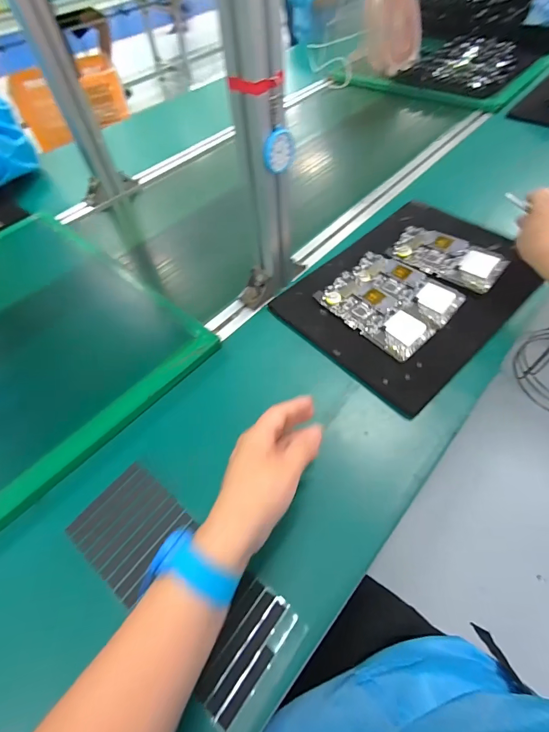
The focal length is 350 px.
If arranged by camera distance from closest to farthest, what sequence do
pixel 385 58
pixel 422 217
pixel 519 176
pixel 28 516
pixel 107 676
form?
pixel 107 676
pixel 28 516
pixel 422 217
pixel 519 176
pixel 385 58

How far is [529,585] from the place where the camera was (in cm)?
90.1

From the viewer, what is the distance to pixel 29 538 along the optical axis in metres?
0.379

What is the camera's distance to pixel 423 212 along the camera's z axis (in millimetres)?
599

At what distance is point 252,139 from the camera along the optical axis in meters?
0.365

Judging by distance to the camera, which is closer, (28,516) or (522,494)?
(28,516)

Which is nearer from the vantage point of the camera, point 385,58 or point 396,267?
point 396,267

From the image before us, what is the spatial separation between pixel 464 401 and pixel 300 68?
1239mm

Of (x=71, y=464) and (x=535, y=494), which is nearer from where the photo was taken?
(x=71, y=464)

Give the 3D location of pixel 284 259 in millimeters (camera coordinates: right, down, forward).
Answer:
(14, -148, 494)

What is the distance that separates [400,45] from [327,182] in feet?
1.174

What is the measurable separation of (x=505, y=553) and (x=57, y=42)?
144.0 centimetres

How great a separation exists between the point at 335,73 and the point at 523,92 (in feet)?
1.518

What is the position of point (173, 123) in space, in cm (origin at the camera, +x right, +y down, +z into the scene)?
(-61.1, -146.7, 215.0)

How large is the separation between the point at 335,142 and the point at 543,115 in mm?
511

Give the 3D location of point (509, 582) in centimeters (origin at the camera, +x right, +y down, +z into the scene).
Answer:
(61.9, 57.0, 93.6)

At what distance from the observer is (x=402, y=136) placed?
3.082 ft

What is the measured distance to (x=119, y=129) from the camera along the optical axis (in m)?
2.023

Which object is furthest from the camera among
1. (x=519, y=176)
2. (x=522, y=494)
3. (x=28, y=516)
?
(x=522, y=494)

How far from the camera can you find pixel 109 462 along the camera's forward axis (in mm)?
402

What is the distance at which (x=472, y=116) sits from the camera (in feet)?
2.668

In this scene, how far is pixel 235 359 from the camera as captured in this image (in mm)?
464
